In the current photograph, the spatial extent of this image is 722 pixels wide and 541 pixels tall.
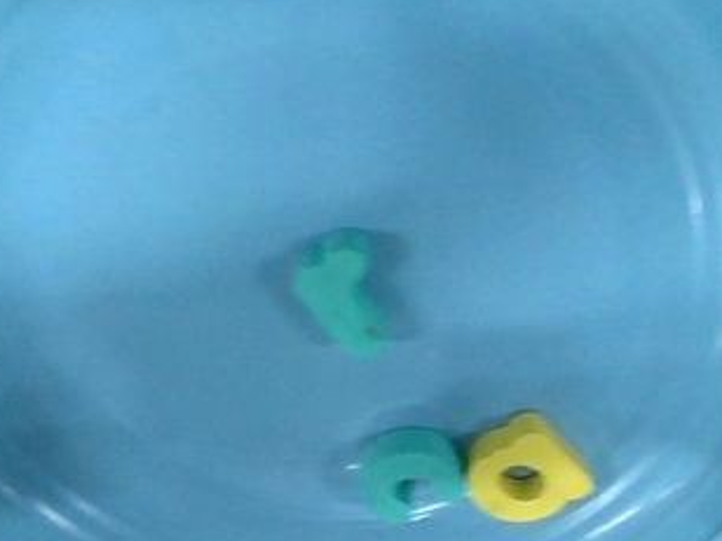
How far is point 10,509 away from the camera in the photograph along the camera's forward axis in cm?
20.4

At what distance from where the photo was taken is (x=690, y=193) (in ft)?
0.585

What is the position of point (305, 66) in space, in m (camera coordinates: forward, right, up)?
(0.168, -0.010, 0.037)

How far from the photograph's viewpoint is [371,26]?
16.5cm

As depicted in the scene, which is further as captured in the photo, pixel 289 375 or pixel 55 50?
pixel 289 375

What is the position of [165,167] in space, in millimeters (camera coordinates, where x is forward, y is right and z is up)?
(178, -39, 20)

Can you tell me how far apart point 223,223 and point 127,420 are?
5.7cm

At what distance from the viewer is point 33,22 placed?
0.157 meters

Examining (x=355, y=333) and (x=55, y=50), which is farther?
(x=355, y=333)

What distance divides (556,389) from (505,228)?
1.66 inches

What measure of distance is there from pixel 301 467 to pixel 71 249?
2.97 inches

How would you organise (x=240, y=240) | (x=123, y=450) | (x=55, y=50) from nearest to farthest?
(x=55, y=50), (x=240, y=240), (x=123, y=450)

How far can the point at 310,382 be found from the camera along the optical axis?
0.672 ft

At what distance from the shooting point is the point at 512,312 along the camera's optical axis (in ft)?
0.642

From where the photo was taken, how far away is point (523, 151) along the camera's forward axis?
0.582 ft

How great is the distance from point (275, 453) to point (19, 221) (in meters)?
0.080

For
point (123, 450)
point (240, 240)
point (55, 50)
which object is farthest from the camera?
point (123, 450)

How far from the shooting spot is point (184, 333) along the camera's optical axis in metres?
0.197

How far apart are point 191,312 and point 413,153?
0.059 metres

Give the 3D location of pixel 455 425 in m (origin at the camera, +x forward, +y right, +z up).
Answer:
(0.210, 0.021, -0.035)

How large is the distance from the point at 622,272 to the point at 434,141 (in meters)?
0.048

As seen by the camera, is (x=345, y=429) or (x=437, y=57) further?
(x=345, y=429)

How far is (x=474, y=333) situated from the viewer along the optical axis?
0.198m
